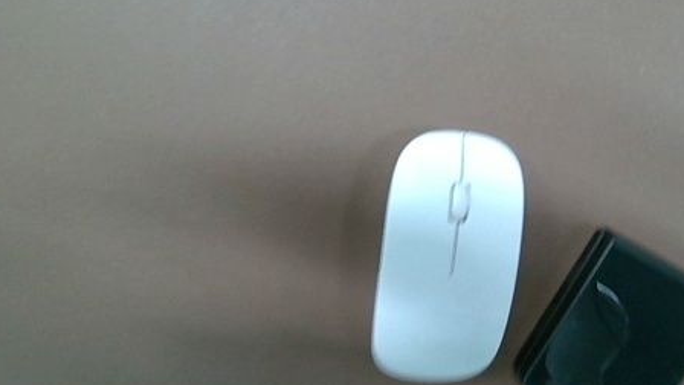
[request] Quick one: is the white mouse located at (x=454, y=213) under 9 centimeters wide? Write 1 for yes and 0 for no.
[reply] 1
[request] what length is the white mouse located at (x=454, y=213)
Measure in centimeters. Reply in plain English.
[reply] 11.6 centimeters end to end.
